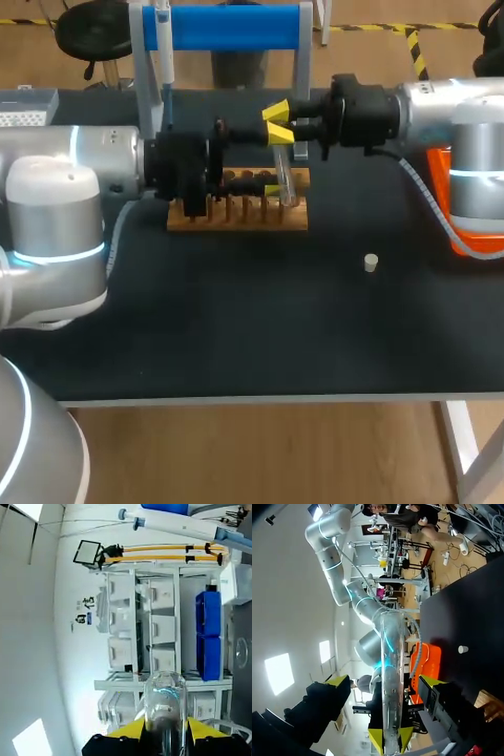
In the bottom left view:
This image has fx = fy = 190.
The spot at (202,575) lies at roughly 2.13 metres from the camera.
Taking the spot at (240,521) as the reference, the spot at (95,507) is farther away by 0.64 metres.
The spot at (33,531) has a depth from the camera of 2.09 metres.
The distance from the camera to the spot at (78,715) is 2.68 metres.
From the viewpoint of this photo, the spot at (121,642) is 1.91 metres away.
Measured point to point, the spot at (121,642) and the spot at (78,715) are 1.54 metres apart.
